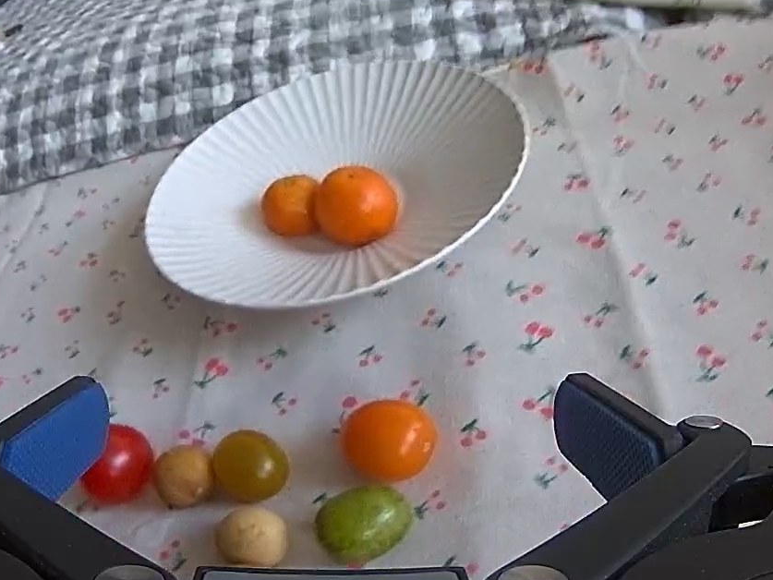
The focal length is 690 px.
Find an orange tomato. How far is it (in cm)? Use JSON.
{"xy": [390, 438], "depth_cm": 24.6}
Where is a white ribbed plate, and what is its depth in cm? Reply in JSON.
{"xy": [441, 129], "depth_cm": 39.5}
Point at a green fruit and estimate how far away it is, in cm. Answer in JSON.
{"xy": [365, 521], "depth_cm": 22.3}
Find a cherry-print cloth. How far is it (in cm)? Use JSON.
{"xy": [734, 224], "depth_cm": 29.5}
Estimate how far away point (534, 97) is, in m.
0.423
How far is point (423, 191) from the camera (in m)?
0.373
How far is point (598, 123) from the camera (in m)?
0.393
